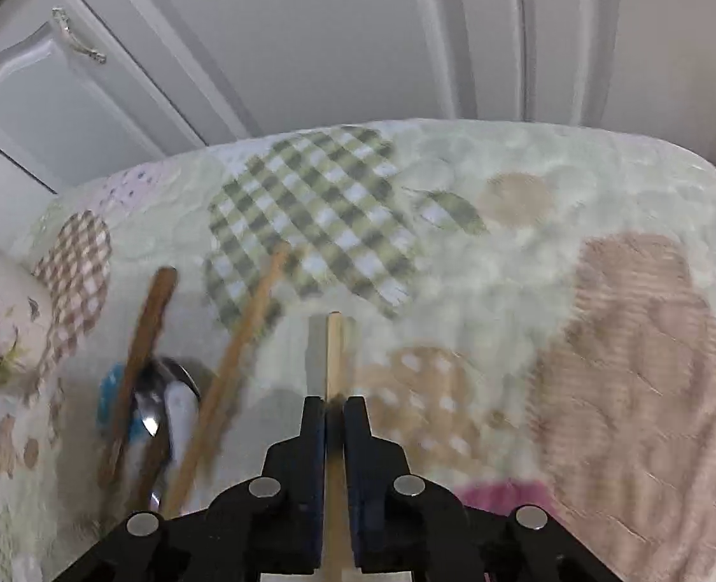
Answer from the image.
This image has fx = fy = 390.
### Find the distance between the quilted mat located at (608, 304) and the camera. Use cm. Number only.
11.9

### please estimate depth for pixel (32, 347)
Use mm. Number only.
186

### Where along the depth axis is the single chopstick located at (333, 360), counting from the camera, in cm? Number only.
13.5

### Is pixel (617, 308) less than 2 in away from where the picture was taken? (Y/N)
N

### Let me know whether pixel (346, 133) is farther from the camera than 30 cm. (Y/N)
N

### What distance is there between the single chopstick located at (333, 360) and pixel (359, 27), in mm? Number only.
355

